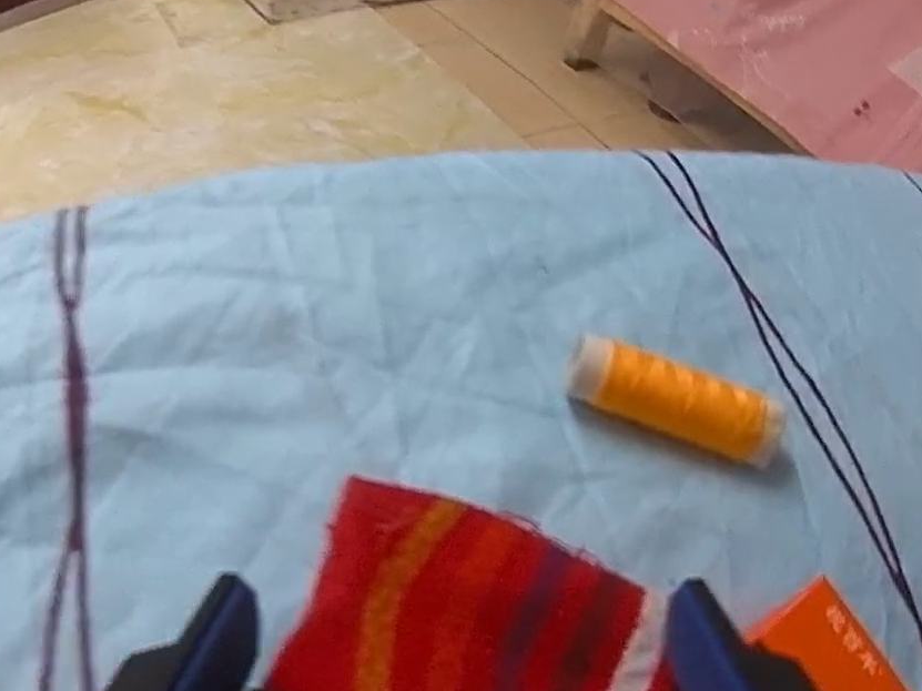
Seen from the camera, the small orange tube at (614, 377) lies at a depth of 6.4 inches.
To fit around the small orange tube at (614, 377), the fingers should spread 0.7 inches.
